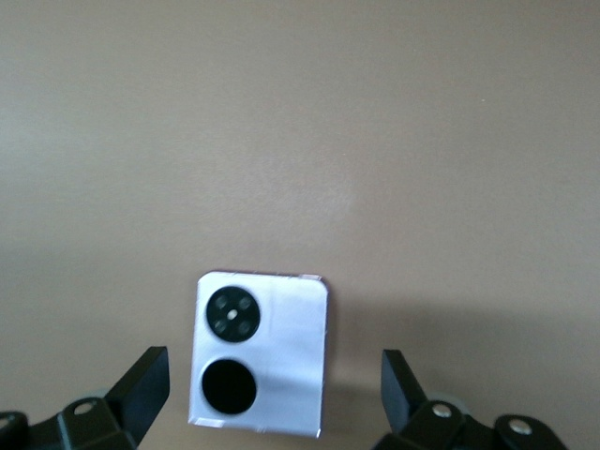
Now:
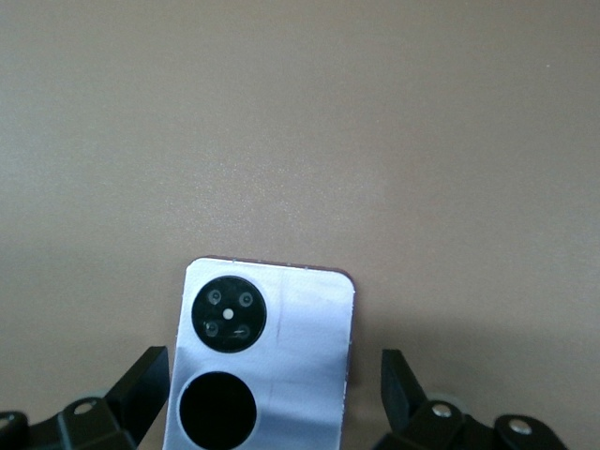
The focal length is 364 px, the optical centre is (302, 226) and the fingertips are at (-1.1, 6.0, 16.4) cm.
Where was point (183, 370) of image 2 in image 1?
[201, 357]
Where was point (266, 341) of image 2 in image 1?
[262, 334]
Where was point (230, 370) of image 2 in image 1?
[236, 356]
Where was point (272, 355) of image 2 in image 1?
[267, 344]
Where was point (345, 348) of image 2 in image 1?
[322, 337]
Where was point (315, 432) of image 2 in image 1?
[302, 401]
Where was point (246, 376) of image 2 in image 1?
[248, 360]
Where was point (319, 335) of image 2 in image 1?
[301, 328]
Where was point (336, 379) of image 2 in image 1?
[315, 361]
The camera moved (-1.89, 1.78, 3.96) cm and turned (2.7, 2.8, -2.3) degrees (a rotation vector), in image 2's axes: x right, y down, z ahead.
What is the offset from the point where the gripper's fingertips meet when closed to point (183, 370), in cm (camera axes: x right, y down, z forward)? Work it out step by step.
Same point in image 1: (201, 357)
Lens distortion: small
Without the rotation = (201, 357) rotated by (-2.7, -2.8, 2.3) degrees = (174, 374)
Shift in x = 174 − 183 = -9 px, too small to triangulate
Estimated depth ≈ 15.8 cm
Right of the camera = (x − centre x) × depth / focal length = (183 − 302) × 15.8 / 364 = -5.2 cm
Down from the camera = (y − centre y) × depth / focal length = (370 − 226) × 15.8 / 364 = 6.3 cm
Offset = (right, down, depth) − fingertips = (-5.2, 6.3, 15.8) − (-1.1, 6.0, 16.4) = (-4.1, 0.3, -0.6) cm
Between the fingers? maybe
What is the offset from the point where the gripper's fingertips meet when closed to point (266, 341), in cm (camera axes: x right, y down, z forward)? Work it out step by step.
Same point in image 1: (262, 334)
Lens distortion: small
Without the rotation = (262, 334) rotated by (-2.7, -2.8, 2.3) degrees = (238, 352)
Shift in x = 238 − 266 = -28 px
Pixels from centre = 238 − 302 = -64 px
Depth = (focal length × move right − pixels from centre × move ahead) / shift = (364 × (-1.89) − (-64) × 3.96) / (-28) = (-687.96 − (-253.44)) / (-28) = -434.52 / (-28) = 15.5 cm
Right of the camera = (x − centre x) × depth / focal length = (266 − 302) × 15.5 / 364 = -1.5 cm
Down from the camera = (y − centre y) × depth / focal length = (341 − 226) × 15.5 / 364 = 4.9 cm
Offset = (right, down, depth) − fingertips = (-1.5, 4.9, 15.5) − (-1.1, 6.0, 16.4) = (-0.4, -1.1, -0.9) cm
Between the fingers? maybe
